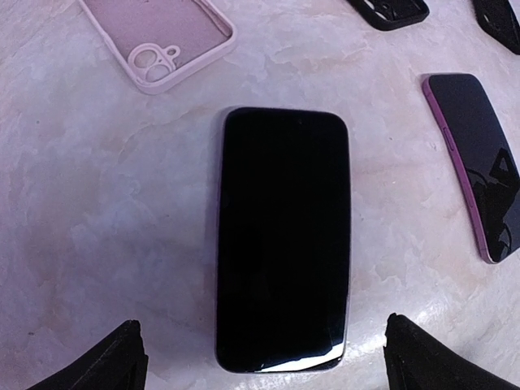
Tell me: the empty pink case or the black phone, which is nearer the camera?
the black phone

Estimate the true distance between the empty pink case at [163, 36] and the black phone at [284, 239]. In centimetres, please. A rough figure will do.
16cm

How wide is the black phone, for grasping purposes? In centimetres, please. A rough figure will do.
7cm

